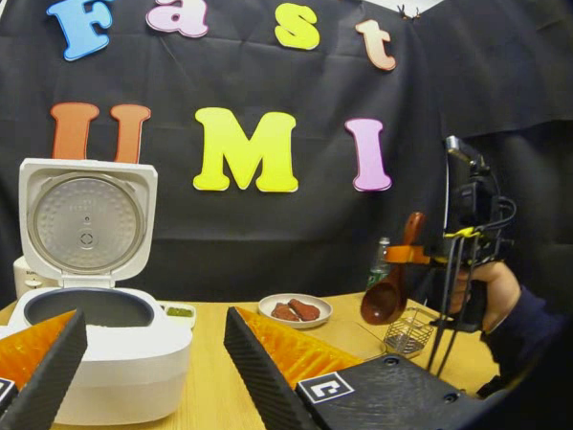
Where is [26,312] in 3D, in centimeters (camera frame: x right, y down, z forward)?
(-32.9, 17.1, 28.5)

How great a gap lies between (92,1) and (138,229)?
98.9 cm

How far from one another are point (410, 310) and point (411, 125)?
711mm

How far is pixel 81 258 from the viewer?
1.409ft

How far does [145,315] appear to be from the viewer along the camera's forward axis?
0.404 metres

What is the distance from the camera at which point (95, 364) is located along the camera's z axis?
0.207m

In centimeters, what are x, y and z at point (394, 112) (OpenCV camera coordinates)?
(43.5, -39.6, 104.1)

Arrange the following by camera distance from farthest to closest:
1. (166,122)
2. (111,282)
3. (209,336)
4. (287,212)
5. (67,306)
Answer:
(287,212) → (166,122) → (209,336) → (111,282) → (67,306)

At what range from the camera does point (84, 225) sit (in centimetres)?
41.7

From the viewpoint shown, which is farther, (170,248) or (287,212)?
(287,212)

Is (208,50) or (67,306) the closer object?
(67,306)

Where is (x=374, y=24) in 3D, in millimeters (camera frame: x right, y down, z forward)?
(467, -843, 1027)

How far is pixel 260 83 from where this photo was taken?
92.9 cm

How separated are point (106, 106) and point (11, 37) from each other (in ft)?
1.611

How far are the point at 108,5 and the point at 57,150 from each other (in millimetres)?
647

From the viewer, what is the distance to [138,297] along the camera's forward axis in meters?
0.444

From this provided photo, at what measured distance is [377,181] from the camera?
1039mm

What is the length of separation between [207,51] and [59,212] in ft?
2.599

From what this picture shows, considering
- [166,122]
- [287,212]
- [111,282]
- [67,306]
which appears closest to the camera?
[67,306]

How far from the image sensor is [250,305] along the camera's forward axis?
2.662 feet

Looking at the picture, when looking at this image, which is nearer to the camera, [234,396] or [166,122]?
[234,396]

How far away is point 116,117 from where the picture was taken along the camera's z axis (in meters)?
0.769

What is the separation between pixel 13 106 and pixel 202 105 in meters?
0.616
